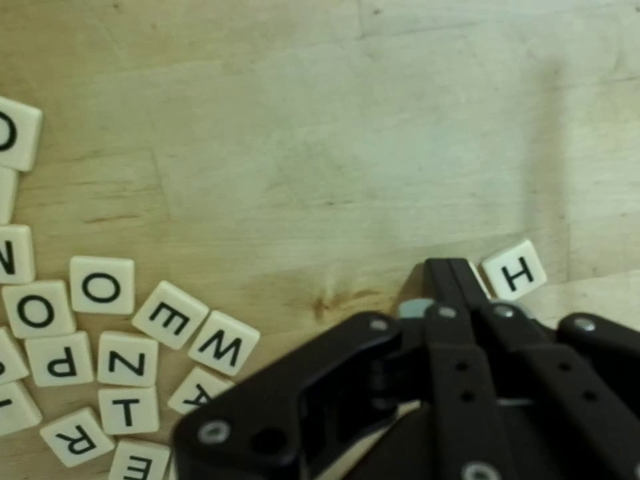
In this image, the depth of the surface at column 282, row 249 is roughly 7 inches.
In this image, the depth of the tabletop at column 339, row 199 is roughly 6 inches.
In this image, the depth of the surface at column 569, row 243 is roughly 7 inches.
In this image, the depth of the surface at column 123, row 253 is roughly 6 inches.
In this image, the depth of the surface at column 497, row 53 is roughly 6 inches.
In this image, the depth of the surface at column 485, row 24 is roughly 6 inches.
